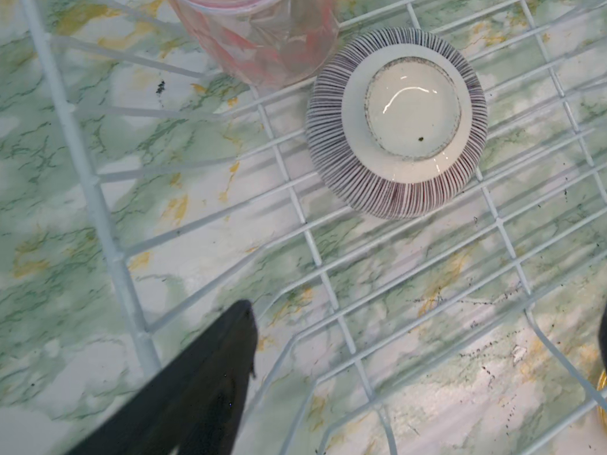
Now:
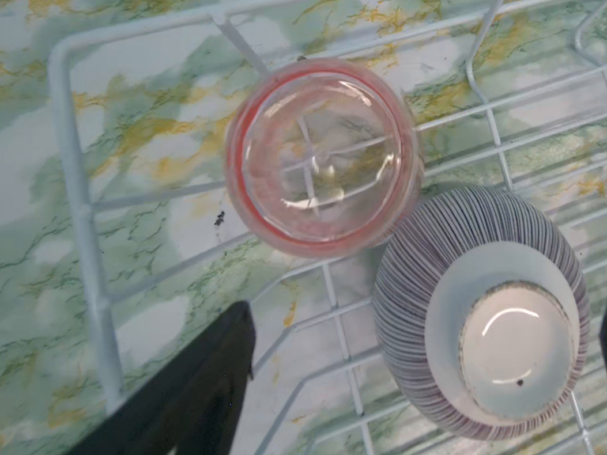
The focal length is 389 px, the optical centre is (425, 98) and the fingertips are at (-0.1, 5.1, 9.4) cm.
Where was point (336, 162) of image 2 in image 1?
out of view
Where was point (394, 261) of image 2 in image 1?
[318, 82]
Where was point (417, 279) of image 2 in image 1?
[334, 82]
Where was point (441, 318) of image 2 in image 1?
[354, 102]
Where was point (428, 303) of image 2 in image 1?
[342, 94]
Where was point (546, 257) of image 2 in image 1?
[438, 53]
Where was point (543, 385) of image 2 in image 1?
[440, 136]
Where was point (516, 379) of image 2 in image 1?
[417, 137]
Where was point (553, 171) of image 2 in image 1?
[461, 30]
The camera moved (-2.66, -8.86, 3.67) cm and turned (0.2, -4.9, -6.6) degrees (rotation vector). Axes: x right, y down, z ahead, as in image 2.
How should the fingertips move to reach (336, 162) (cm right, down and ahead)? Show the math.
In image 1: out of view, so can't triangulate
Depth ≈ 12.7 cm
Right of the camera ≈ -2.9 cm
Down from the camera ≈ 1.9 cm
Offset = (right, down, depth) − fingertips = (-2.9, 1.9, 12.7) − (-0.1, 5.1, 9.4) = (-2.8, -3.2, 3.3) cm
Would the fingertips close on that exact spot? no
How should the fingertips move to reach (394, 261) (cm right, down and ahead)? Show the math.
In image 1: (318, 82)
Lens distortion: small
Corrected for the turn = (318, 82) rotated by (-0.2, 4.9, 6.6) degrees = (355, 74)
Disparity in y = 74 − 261 = -187 px
Pixels from centre = 74 − 98 = -24 px
Depth = (focal length × move down − pixels from centre × move ahead) / disparity = (389 × (-8.86) − (-24) × 3.67) / (-187) = (-3446.54 − (-88.08)) / (-187) = -3358.46 / (-187) = 18.0 cm
Right of the camera ≈ -1.4 cm
Down from the camera ≈ 7.1 cm
Offset = (right, down, depth) − fingertips = (-1.4, 7.1, 18.0) − (-0.1, 5.1, 9.4) = (-1.3, 2.0, 8.6) cm
Would the fingertips close on that exact spot? no
